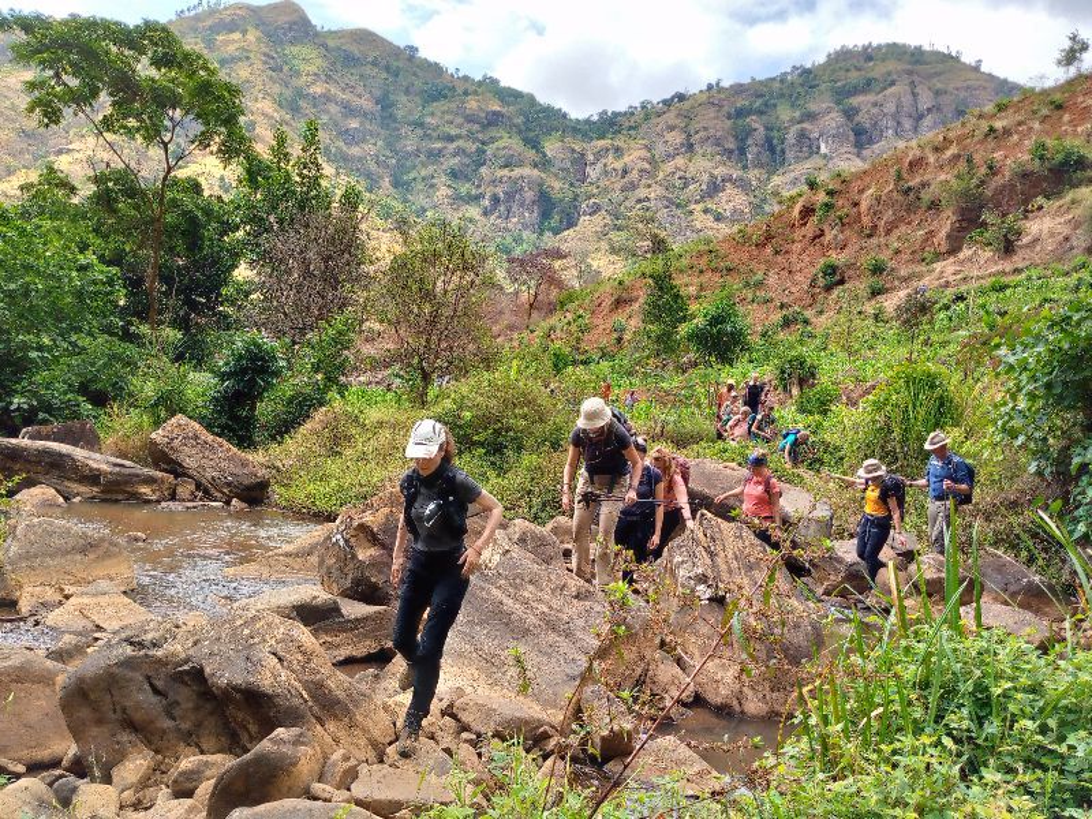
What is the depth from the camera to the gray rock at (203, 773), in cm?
400.8
